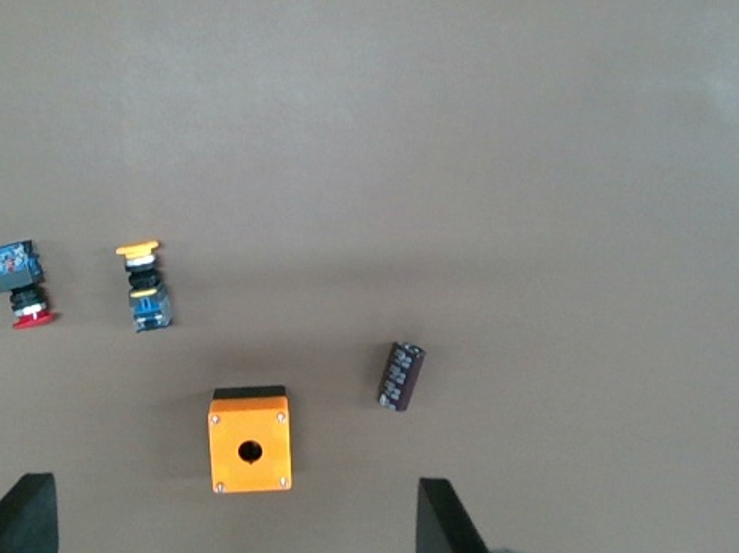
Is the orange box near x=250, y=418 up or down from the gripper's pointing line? Down.
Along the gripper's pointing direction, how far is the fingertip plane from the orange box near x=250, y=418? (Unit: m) Roughly 0.379 m.
